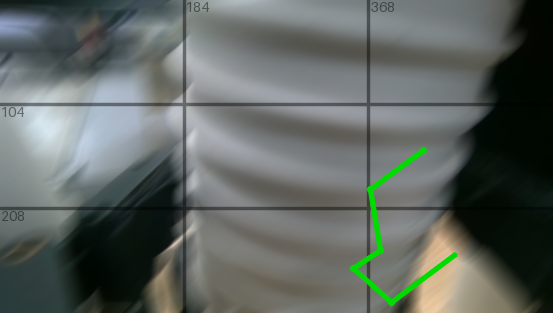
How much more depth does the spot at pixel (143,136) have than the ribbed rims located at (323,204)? Around 72.2 inches.
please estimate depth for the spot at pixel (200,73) Around 2.3 inches.
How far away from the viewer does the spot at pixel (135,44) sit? Around 118.3 inches.
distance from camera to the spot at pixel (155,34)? Around 50.1 inches.
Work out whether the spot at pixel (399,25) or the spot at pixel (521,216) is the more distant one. The spot at pixel (521,216).
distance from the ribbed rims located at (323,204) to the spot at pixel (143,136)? Around 79.3 inches.
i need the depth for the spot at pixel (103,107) Around 87.8 inches.
